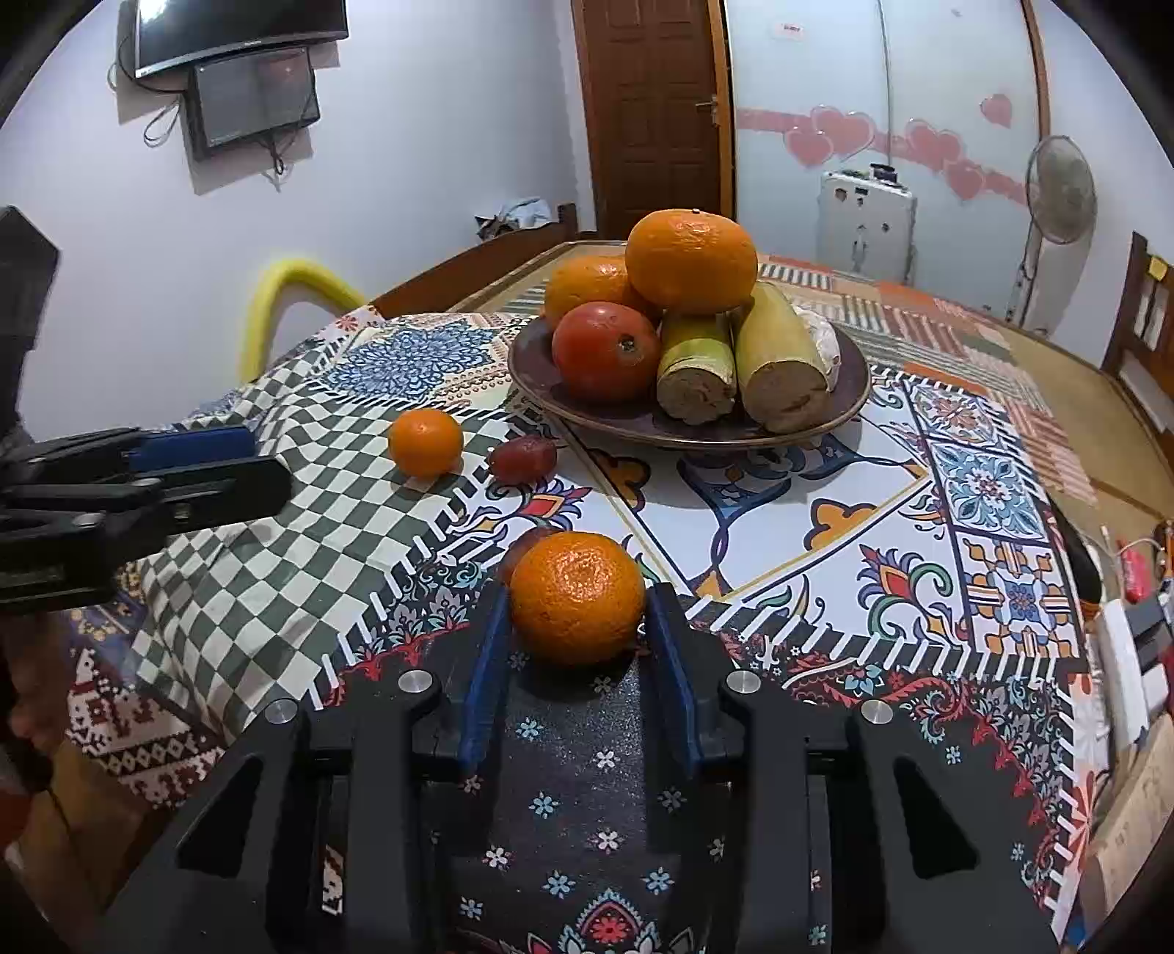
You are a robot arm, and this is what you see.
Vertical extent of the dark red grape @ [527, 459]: 0.6 inches.
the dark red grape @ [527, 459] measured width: 0.7 inches.
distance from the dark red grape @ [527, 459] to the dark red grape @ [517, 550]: 1.6 inches.
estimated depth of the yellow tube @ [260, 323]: 39.0 inches.
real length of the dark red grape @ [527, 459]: 1.1 inches.
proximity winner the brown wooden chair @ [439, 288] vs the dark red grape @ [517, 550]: The dark red grape.
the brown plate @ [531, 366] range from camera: 9.1 inches.
